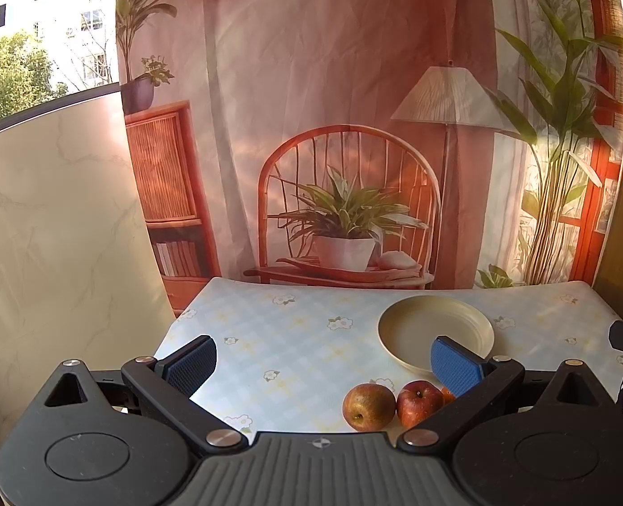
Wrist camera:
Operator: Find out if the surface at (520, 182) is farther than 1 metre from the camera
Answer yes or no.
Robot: no
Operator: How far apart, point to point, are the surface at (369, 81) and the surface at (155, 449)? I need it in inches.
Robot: ~26.2 inches
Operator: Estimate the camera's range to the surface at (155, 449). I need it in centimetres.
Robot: Around 5.2 centimetres.
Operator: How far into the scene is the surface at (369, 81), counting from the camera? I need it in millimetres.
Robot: About 585 millimetres.
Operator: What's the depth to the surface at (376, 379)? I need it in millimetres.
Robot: About 460 millimetres.
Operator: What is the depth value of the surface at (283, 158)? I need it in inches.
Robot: I'd estimate 27.1 inches.
